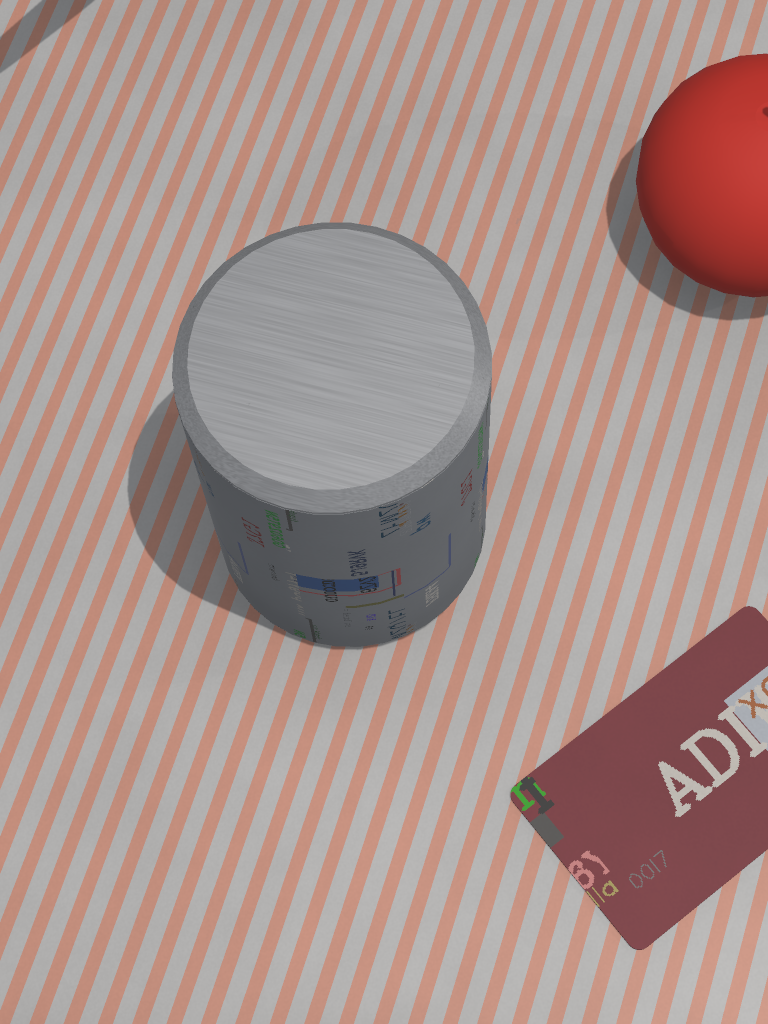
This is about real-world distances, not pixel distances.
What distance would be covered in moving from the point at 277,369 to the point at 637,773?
0.513 feet

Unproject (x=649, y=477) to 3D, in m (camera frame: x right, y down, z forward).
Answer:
(0.075, -0.010, 0.571)

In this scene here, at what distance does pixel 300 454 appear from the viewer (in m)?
0.457

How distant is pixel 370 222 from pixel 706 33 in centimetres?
12.1

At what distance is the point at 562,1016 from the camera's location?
20.42 inches

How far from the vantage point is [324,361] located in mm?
465

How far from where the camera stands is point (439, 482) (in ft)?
1.523

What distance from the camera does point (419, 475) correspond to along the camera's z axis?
457 millimetres

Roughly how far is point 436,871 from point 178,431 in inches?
5.74

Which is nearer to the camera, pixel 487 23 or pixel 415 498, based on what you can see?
pixel 415 498

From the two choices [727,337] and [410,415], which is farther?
[727,337]

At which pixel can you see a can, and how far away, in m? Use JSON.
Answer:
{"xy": [339, 428], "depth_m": 0.459}

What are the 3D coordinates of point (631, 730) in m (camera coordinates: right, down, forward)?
(0.066, 0.058, 0.544)

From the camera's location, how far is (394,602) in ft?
1.715

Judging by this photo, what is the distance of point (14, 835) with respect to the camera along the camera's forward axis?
540 millimetres

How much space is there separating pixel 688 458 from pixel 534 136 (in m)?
0.113

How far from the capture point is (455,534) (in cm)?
50.7

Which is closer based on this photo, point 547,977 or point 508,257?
point 547,977
